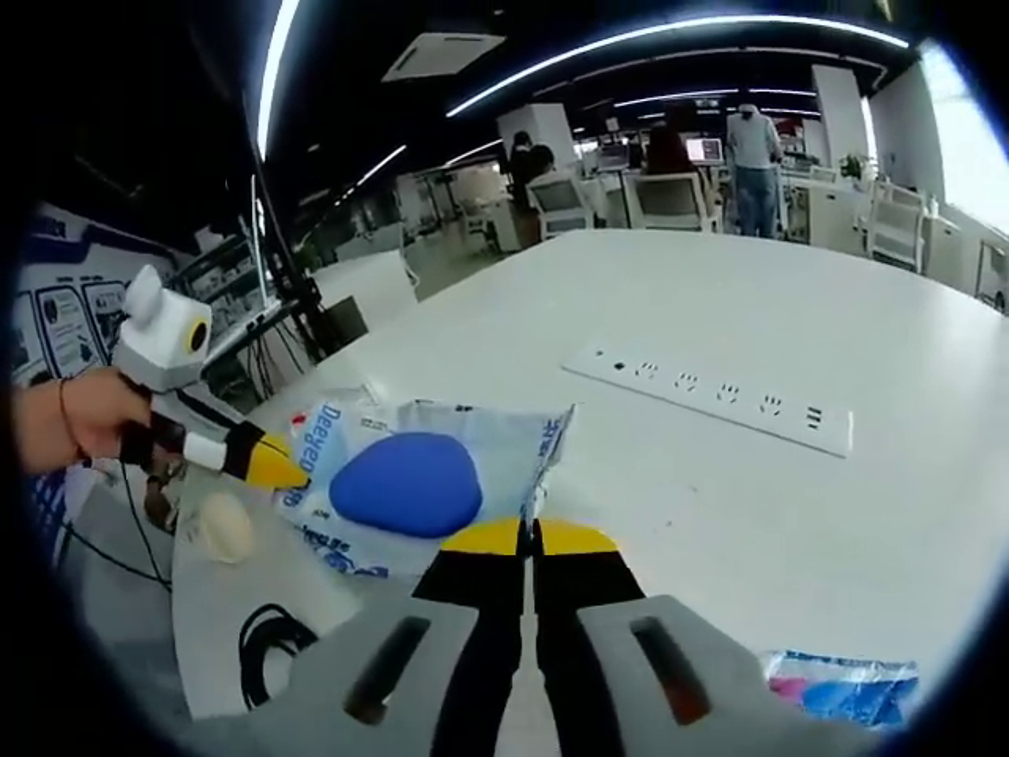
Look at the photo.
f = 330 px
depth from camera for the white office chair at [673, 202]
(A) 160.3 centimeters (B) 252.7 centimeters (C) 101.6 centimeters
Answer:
(A)
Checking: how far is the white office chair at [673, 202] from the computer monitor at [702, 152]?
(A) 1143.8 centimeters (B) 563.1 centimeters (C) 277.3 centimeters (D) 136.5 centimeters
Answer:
(D)
